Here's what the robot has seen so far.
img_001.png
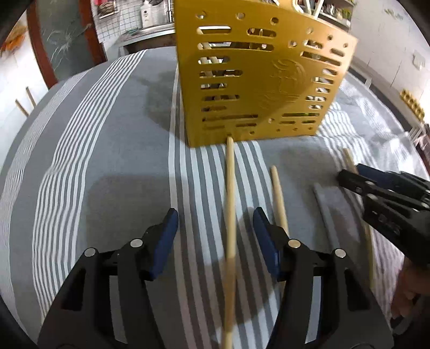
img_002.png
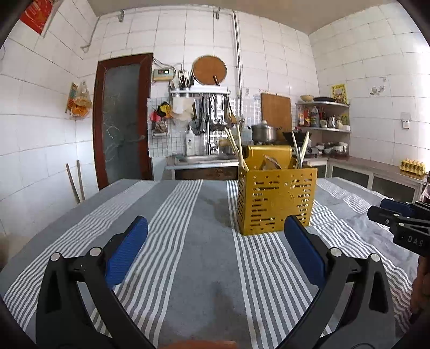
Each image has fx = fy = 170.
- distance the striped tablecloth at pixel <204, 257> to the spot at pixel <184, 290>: 74 millimeters
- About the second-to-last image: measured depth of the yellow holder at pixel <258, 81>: 105 millimeters
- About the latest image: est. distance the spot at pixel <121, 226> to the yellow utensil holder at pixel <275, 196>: 323 millimeters
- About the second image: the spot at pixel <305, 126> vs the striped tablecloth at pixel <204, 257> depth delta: 1583 millimeters
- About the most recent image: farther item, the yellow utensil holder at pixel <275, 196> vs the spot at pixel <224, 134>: the spot at pixel <224, 134>
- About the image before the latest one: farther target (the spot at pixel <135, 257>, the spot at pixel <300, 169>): the spot at pixel <300, 169>
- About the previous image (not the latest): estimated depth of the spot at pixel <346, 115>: 196 millimeters
